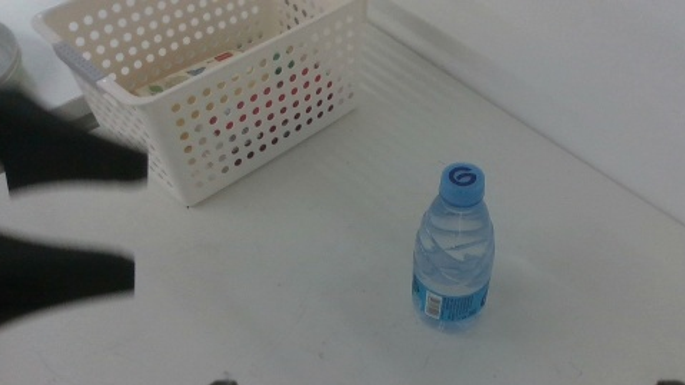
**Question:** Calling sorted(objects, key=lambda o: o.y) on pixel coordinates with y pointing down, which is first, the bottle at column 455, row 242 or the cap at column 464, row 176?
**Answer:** The cap.

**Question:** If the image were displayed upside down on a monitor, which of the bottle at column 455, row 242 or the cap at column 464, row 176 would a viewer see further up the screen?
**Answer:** The bottle.

